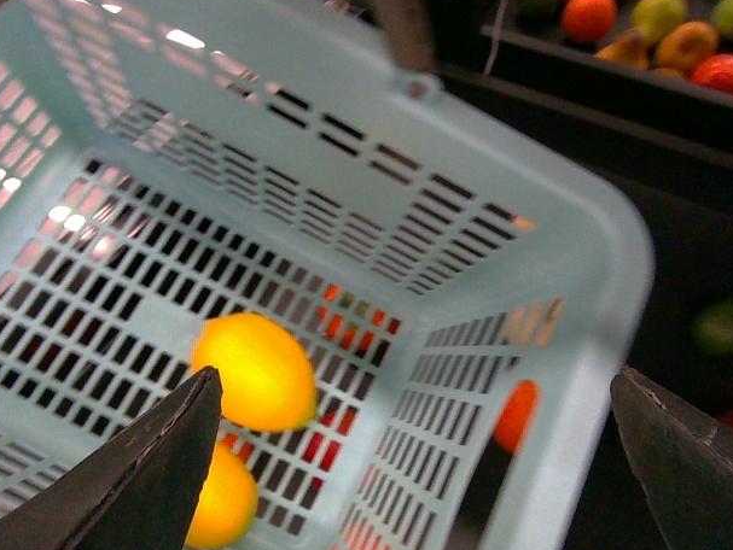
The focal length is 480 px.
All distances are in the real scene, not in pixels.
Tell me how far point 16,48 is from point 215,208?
5.89 inches

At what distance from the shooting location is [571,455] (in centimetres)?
17.7

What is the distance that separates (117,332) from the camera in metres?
0.36

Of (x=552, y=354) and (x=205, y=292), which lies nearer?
(x=552, y=354)

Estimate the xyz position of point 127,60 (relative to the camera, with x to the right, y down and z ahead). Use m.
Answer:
(-0.130, -0.117, 0.263)

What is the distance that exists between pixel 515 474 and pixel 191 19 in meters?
0.24

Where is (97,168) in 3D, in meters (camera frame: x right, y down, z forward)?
(-0.206, -0.082, 0.368)

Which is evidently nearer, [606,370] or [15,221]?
[606,370]

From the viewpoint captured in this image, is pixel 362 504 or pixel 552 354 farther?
pixel 362 504

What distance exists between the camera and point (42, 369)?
0.35 metres

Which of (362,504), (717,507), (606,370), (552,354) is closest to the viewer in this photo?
(717,507)

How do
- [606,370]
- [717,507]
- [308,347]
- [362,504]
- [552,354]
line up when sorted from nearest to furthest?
1. [717,507]
2. [606,370]
3. [552,354]
4. [362,504]
5. [308,347]

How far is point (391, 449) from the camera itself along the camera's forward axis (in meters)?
0.32

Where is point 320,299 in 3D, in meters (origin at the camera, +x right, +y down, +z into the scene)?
(-0.036, 0.019, 0.375)

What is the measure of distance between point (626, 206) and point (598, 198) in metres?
0.01

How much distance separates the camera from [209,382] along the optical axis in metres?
0.09

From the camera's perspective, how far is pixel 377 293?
0.38 meters

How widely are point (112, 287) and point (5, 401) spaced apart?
0.10 m

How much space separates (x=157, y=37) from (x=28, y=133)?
0.490 ft

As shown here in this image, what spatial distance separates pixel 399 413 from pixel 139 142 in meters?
0.27

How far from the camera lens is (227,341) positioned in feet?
1.03

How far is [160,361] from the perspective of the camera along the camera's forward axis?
351mm

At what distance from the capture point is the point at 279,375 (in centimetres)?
31.0
